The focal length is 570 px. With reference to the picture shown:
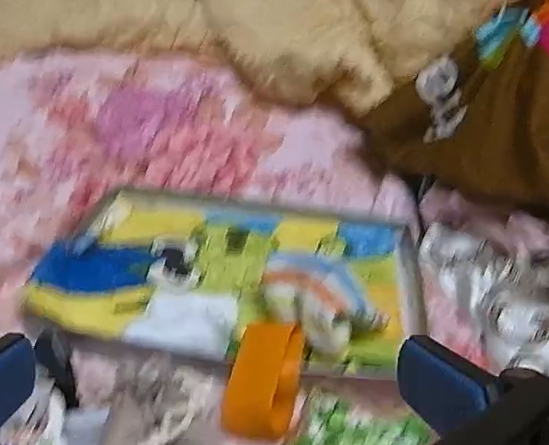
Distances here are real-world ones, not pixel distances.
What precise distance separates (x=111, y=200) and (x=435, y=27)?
50.0 cm

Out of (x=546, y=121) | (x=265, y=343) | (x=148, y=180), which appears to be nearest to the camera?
(x=265, y=343)

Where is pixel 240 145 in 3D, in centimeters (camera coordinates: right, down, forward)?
(-4.5, -10.3, 75.5)

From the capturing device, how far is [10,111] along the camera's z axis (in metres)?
0.70

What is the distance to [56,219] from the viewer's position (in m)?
0.60

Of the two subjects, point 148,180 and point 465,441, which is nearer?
point 465,441

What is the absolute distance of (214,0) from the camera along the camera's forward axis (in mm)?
817

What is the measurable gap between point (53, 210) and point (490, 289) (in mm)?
488

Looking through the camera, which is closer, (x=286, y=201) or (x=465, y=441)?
(x=465, y=441)

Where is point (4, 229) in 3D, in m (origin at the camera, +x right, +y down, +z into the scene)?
(-0.286, 0.009, 0.558)

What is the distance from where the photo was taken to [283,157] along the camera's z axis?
0.76m

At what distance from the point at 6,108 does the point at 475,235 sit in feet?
2.06

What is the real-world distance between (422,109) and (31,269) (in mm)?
512

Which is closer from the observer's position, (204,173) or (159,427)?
(159,427)

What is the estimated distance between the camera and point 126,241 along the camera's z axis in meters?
0.63

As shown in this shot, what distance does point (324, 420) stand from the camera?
386 mm

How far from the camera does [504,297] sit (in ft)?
1.74

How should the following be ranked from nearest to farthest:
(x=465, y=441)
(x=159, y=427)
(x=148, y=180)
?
(x=465, y=441)
(x=159, y=427)
(x=148, y=180)

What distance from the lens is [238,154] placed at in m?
0.75

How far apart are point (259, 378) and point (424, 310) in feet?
0.62

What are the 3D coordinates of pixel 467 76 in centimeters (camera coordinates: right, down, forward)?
(25.9, -19.1, 70.7)

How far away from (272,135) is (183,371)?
1.344 feet

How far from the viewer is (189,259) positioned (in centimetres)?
61.7
